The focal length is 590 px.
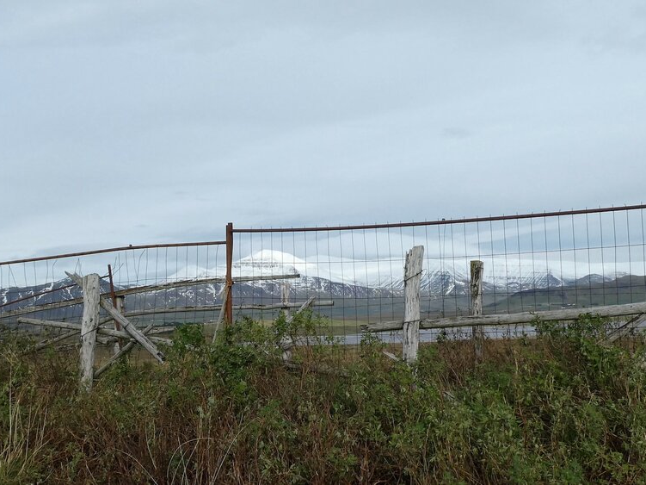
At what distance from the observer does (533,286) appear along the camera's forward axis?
29.8 ft

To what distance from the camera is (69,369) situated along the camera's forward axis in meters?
7.35

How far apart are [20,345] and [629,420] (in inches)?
276

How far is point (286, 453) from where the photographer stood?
15.2 ft

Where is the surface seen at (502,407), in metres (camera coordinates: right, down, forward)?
(1.44, 1.33, 4.80)

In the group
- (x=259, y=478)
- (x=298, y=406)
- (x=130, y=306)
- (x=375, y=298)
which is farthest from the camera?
(x=130, y=306)

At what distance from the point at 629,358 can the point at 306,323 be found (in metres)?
3.12

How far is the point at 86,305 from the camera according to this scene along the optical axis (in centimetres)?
783

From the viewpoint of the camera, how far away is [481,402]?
198 inches

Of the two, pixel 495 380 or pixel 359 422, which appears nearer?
pixel 359 422

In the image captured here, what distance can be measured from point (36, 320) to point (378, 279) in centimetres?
543

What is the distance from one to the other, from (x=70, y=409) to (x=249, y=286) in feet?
11.3

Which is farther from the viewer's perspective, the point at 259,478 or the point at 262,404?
the point at 262,404

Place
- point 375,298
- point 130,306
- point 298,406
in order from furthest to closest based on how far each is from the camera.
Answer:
point 130,306
point 375,298
point 298,406

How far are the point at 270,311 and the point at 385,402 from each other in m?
4.85

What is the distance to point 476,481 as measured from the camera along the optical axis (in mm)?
4382

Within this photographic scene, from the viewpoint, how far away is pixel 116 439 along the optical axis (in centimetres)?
505

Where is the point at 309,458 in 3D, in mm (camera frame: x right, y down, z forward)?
(-105, 1639, 4494)

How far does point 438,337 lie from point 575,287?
2407 millimetres

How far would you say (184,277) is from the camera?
385 inches

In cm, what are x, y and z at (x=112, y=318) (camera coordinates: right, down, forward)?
(-289, 104, 805)

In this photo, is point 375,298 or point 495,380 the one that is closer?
point 495,380

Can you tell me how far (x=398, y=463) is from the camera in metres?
4.62
